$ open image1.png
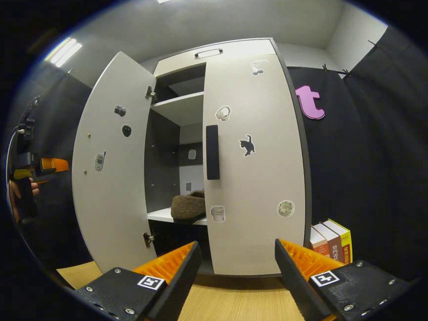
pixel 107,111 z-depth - 37.3 cm
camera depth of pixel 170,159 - 74.6 cm
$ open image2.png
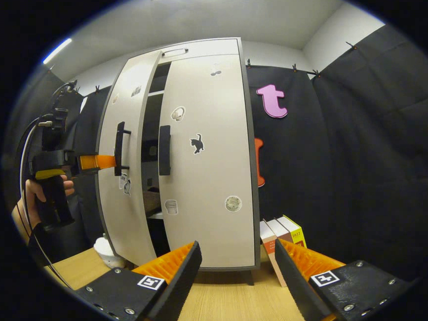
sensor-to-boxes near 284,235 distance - 34.4 cm
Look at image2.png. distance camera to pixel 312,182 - 77.1 cm
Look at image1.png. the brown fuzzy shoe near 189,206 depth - 41.7 cm
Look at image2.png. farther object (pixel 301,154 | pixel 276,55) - pixel 276,55
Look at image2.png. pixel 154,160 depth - 78.3 cm
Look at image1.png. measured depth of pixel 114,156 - 41.3 cm
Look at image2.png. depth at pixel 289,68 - 96.2 cm
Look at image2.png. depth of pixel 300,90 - 89.1 cm
